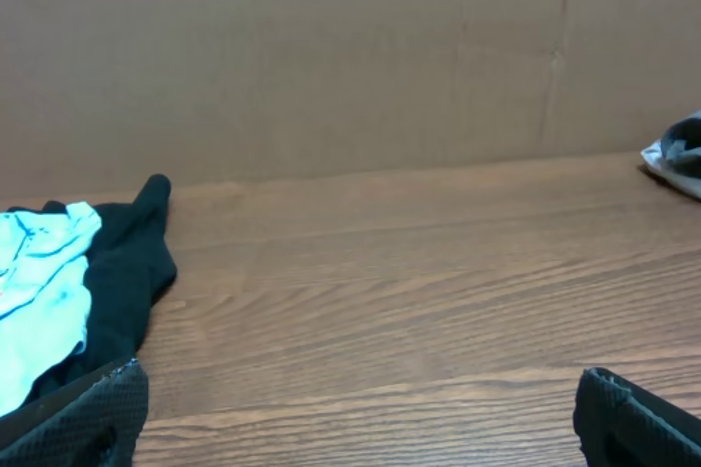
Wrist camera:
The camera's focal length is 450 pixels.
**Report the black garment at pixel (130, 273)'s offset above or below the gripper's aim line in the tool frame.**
Down by 12.7 cm

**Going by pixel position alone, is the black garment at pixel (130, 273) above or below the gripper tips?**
Above

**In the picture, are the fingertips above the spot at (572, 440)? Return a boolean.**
True

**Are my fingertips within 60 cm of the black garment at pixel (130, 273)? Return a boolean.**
True

